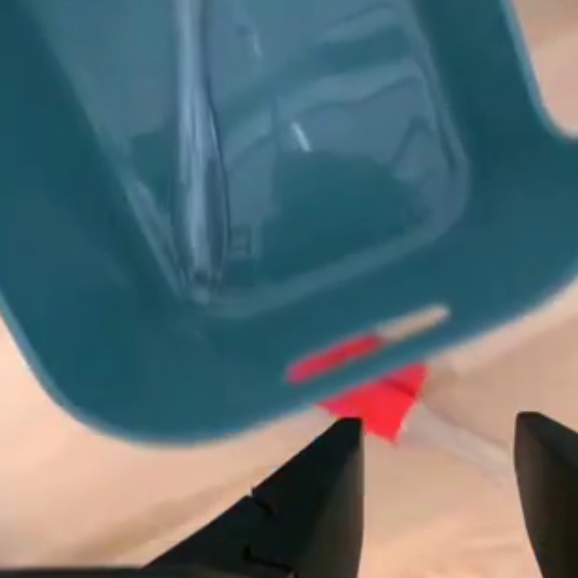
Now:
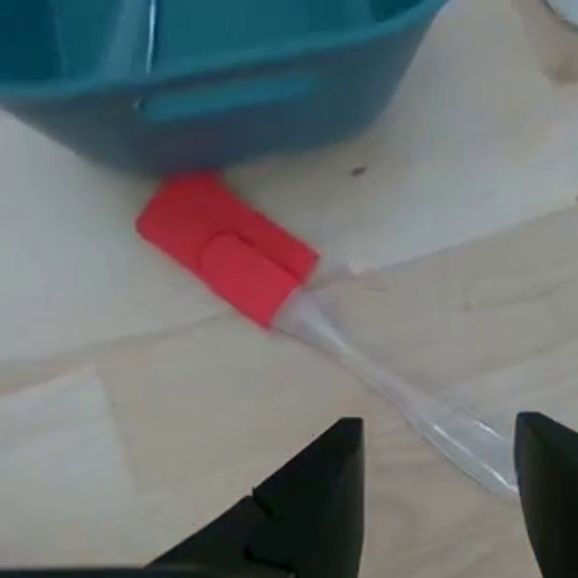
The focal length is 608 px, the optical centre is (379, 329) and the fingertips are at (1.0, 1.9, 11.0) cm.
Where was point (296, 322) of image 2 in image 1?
[415, 432]
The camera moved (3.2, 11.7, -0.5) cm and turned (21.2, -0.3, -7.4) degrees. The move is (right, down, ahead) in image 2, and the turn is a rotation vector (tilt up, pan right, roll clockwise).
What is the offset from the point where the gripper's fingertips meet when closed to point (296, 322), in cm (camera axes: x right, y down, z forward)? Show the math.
In image 1: (415, 432)
Lens distortion: small
Without the rotation = (415, 432) rotated by (-21.2, 0.3, 7.4) degrees = (392, 696)
Shift in y = 696 − 322 = 374 px
Pixels from centre = 696 − 329 = 367 px
Depth = (focal length × move down − pixels from centre × move ahead) / shift = (608 × 11.7 − 367 × (-0.5)) / 374 = (7113.6 − (-183.5)) / 374 = 7297.1 / 374 = 19.5 cm
Right of the camera = (x − centre x) × depth / focal length = (296 − 379) × 19.5 / 608 = -2.7 cm
Down from the camera = (y − centre y) × depth / focal length = (322 − 329) × 19.5 / 608 = -0.2 cm
From the fingertips = (right, down, depth) − fingertips = (-2.7, -0.2, 19.5) − (1.0, 1.9, 11.0) = (-3.7, -2.1, 8.5) cm
Would closing now pinch that exact spot? no
